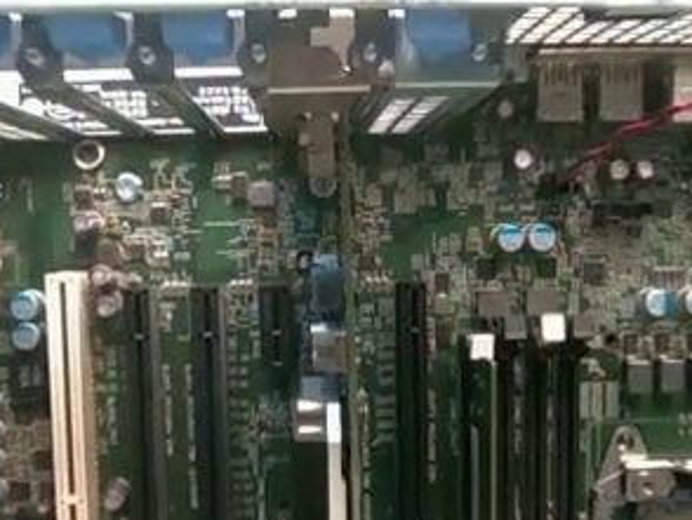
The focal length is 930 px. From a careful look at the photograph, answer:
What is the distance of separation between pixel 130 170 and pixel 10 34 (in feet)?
0.38

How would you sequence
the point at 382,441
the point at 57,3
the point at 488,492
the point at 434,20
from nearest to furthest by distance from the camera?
the point at 57,3 < the point at 434,20 < the point at 488,492 < the point at 382,441

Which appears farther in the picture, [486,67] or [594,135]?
[594,135]

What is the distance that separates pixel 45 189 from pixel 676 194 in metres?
0.19

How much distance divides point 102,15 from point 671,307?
0.20 metres

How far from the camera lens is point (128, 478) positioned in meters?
0.28

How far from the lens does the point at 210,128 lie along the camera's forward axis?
0.26 metres

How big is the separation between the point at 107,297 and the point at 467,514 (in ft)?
0.42

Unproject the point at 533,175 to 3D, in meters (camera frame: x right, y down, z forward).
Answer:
(0.057, -0.026, 0.284)

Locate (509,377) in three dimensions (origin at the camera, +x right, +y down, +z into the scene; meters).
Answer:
(0.050, 0.036, 0.282)

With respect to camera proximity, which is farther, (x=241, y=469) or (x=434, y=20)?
(x=241, y=469)

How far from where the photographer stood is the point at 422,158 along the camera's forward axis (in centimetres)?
28.4

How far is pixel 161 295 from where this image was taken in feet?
0.93

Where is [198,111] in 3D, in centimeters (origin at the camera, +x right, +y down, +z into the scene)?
(-3.5, -3.5, 22.4)

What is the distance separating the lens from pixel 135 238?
28.2 centimetres

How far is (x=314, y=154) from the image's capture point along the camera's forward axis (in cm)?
21.5

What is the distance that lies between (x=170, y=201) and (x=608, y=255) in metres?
0.14

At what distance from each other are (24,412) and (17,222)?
5.8 centimetres

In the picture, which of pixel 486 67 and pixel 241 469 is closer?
pixel 486 67

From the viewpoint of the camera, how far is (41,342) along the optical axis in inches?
10.97

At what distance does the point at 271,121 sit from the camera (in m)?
0.24

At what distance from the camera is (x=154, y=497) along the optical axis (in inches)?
10.91

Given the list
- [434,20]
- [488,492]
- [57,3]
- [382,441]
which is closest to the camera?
[57,3]
